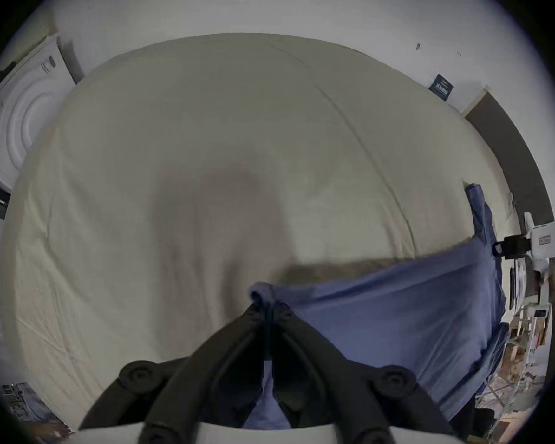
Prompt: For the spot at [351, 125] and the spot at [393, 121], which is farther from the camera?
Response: The spot at [393, 121].

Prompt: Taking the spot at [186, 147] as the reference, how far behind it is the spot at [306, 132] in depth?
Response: 2.8 centimetres.

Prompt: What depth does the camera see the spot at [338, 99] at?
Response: 24.4 centimetres.

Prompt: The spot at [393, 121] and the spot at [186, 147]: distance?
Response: 33.8 centimetres.

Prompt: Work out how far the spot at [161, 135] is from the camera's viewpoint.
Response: 17.3 centimetres.

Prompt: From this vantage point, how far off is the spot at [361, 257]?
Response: 15.7 centimetres.

